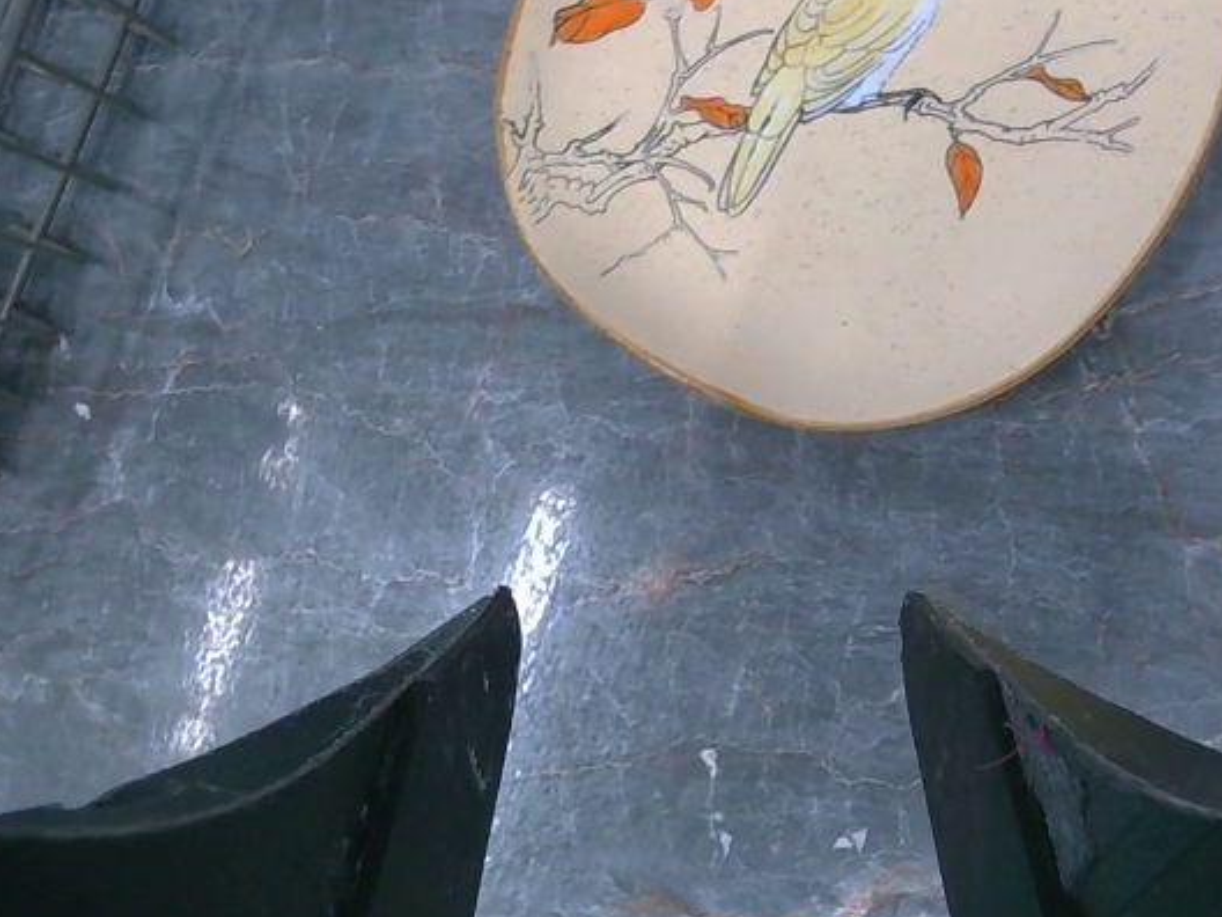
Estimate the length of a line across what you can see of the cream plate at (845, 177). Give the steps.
Actual span ≈ 18.9 cm
Edges: (505, 184), (1190, 184)
Apparent span = 1190 - 505 = 685 px
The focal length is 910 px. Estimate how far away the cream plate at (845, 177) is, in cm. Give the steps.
Distance from the camera = focal length · actual span / apparent span = 910 · 18.9 / 685 = 25.1 cm
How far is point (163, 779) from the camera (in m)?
0.080
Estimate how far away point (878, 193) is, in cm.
26.2
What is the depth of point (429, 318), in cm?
30.4
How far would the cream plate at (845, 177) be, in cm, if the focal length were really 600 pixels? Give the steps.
Distance from the camera = focal length · actual span / apparent span = 600 · 18.9 / 685 = 16.6 cm
